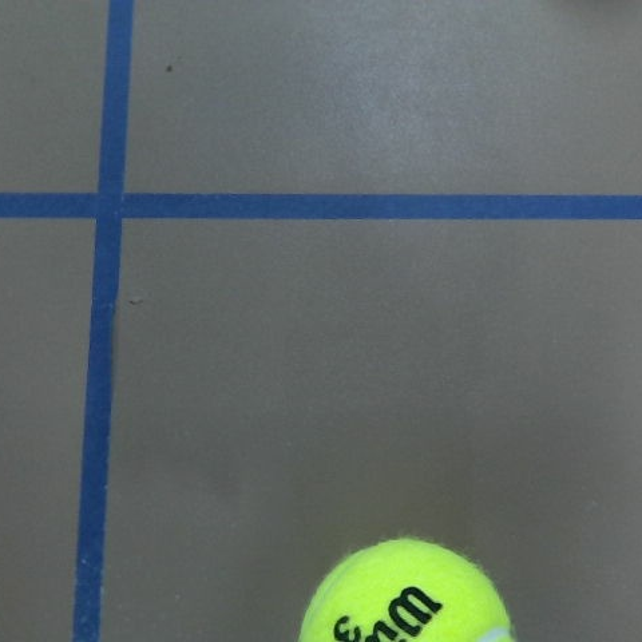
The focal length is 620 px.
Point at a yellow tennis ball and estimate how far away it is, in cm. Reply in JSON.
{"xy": [401, 589], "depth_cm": 17.9}
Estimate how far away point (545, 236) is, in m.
0.248
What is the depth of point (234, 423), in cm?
23.7
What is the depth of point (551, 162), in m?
0.252
